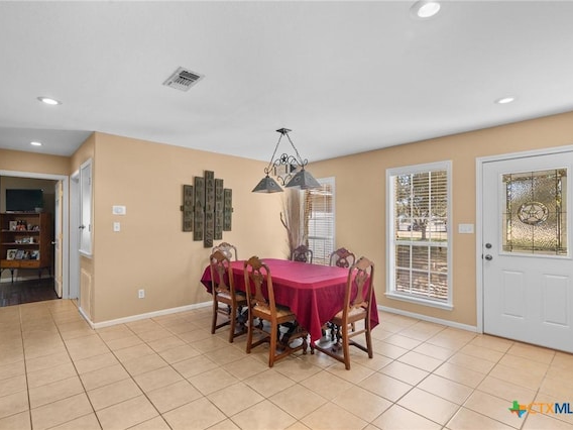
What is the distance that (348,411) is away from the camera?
2.23 meters

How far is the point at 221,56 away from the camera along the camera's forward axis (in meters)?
2.12

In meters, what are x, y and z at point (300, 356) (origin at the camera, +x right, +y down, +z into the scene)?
(0.13, 1.41, 3.11)

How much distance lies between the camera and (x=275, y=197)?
6.00 metres

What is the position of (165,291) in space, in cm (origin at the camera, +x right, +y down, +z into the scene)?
(-175, 111, 445)

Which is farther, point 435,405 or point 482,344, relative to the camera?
point 482,344

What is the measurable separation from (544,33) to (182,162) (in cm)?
413

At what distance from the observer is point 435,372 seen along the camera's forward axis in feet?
9.30

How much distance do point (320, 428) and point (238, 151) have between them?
13.1 feet

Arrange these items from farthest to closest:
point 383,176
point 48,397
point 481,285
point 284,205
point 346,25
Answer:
point 284,205
point 383,176
point 481,285
point 48,397
point 346,25

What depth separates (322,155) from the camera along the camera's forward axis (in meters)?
5.40

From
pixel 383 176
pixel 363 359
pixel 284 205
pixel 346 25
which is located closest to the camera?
pixel 346 25

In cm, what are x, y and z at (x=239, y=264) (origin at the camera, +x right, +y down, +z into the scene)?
(-58, 62, 383)

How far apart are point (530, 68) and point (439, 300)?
2909 millimetres

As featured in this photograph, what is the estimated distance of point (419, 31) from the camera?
75.2 inches

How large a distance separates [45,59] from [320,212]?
454cm

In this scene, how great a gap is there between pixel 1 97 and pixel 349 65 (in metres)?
3.10

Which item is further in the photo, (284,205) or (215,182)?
(284,205)

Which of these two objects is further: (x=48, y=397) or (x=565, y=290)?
(x=565, y=290)

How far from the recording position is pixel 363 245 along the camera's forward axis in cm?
508

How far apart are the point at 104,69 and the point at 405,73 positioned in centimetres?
227

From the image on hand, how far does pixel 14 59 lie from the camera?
2.11 m

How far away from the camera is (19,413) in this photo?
210 cm
